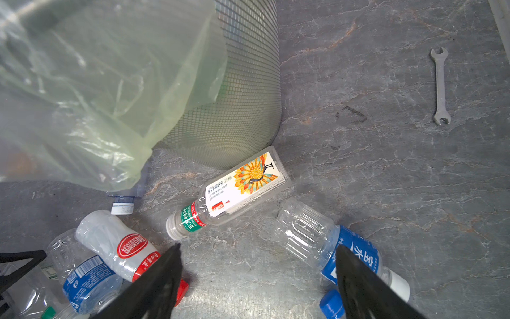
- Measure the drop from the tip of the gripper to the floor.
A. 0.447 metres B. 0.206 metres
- B
